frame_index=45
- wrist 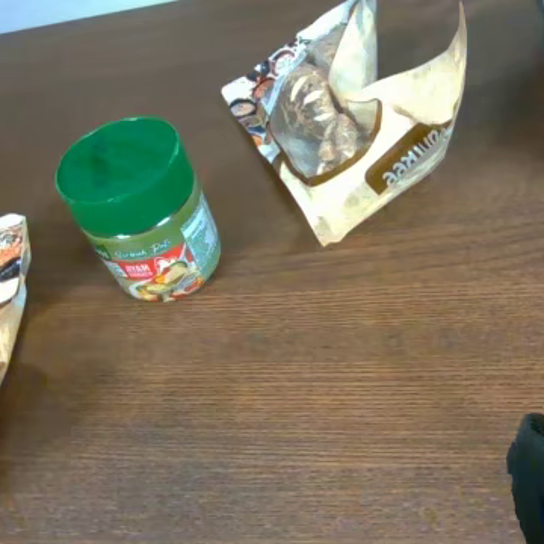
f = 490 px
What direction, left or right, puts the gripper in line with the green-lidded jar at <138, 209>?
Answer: Left
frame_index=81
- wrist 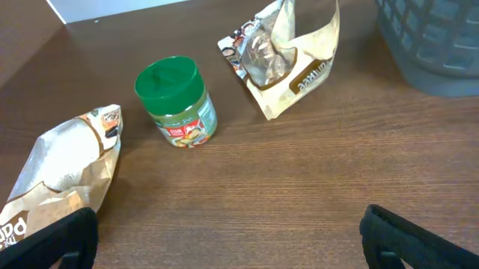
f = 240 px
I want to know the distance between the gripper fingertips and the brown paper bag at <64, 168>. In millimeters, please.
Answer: Roughly 257mm
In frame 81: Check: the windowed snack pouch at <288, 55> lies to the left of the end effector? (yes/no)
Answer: No
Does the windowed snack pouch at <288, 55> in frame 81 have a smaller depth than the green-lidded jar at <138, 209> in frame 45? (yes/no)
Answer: No
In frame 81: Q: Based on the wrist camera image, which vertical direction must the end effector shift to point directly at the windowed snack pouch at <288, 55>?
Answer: Up
